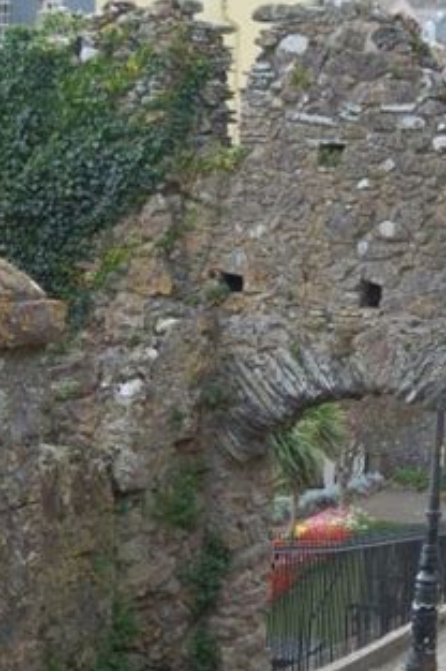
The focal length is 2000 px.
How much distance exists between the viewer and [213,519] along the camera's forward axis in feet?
46.0

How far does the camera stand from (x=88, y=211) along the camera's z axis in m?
14.0

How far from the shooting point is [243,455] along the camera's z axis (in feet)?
45.5

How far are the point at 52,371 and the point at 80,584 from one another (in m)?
1.55

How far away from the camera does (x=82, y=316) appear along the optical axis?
13.9m

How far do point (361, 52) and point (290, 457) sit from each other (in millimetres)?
10137

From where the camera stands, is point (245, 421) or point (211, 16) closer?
point (245, 421)

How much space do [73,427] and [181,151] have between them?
2038 mm

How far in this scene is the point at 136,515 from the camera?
534 inches

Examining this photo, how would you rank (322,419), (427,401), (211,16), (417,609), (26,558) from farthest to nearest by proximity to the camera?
(211,16) > (322,419) > (417,609) > (427,401) > (26,558)

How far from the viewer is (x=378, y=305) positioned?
515 inches

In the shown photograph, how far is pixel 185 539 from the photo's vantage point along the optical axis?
13872 millimetres

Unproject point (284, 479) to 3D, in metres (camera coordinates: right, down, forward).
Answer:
(0.74, 1.75, 24.32)

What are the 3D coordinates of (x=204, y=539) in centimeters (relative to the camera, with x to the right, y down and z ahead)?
(-13, 143, 1401)

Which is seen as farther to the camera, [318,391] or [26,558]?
[318,391]

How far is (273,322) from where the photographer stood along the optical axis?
13541mm

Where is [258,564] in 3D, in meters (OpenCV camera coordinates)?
(0.25, 1.63, 14.21)

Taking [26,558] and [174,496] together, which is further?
[174,496]

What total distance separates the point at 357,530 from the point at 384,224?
15824 millimetres

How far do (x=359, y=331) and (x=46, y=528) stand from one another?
2409 mm

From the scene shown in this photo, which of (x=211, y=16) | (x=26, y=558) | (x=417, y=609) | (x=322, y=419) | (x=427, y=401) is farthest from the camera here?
(x=211, y=16)

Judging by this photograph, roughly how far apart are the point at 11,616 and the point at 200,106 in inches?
265

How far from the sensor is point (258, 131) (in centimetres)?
1361
